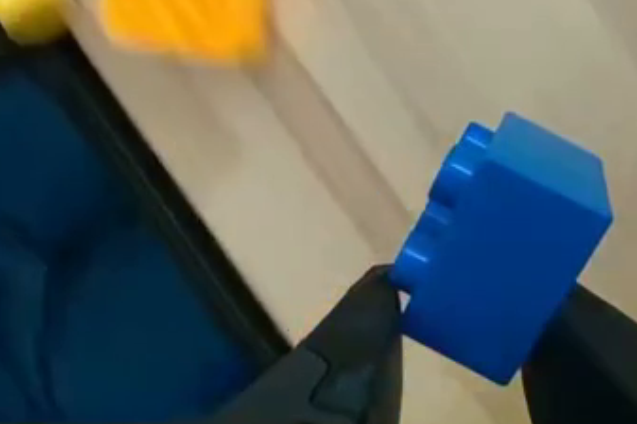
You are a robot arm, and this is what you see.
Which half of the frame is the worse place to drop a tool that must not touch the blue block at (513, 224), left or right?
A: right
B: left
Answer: A
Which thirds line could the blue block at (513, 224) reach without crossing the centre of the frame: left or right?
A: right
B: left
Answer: A
